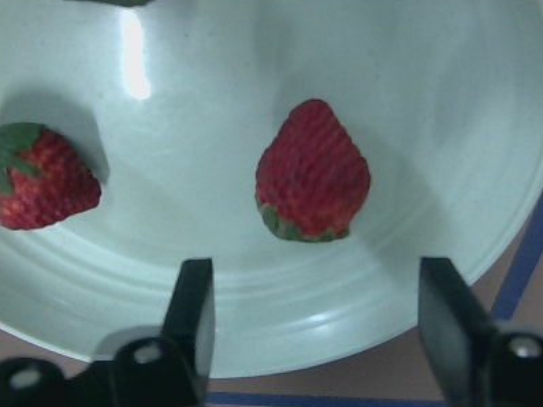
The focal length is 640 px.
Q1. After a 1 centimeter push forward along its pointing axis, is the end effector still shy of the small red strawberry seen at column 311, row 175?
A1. Yes

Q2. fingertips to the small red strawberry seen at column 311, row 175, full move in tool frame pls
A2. 0.1 cm left, then 2.2 cm up, then 2.4 cm forward

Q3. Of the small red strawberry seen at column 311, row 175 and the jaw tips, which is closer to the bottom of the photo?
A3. The jaw tips

